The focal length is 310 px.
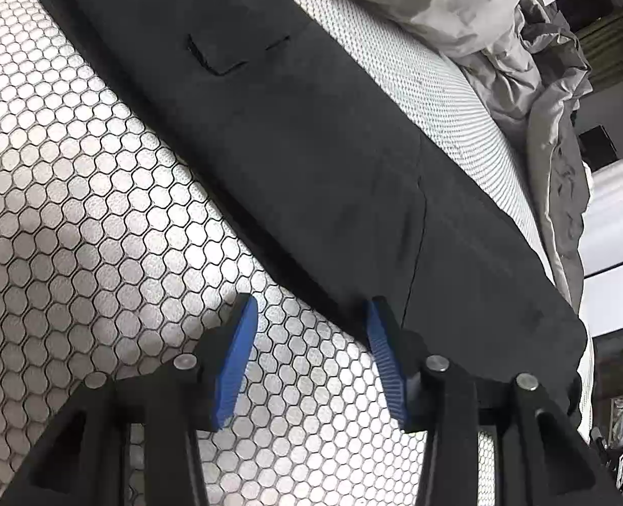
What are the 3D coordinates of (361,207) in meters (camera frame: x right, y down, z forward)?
(0.027, -0.025, 0.164)

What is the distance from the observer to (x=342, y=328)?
0.137m

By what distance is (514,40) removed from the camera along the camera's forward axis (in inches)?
17.10

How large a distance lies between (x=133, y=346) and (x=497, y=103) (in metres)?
0.784

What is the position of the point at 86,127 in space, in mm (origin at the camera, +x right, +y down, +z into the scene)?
(-84, -44, 86)

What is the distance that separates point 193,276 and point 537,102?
0.766m

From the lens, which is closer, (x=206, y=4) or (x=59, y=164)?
(x=59, y=164)

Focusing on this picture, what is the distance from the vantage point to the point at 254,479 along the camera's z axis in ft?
0.294

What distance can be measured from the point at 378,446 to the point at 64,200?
16.6cm

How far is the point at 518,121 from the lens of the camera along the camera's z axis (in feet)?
1.836

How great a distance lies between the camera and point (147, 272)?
91 millimetres

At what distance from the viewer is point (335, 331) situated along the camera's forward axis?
0.132 m

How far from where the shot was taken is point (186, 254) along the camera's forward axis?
10.2 centimetres

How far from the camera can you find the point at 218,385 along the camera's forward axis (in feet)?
0.226

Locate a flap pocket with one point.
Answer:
[226, 54]

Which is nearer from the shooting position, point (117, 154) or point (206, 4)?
point (117, 154)

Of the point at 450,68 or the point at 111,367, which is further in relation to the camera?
the point at 450,68

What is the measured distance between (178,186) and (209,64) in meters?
0.070

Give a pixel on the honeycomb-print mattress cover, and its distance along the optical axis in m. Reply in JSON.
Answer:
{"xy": [69, 188], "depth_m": 0.078}
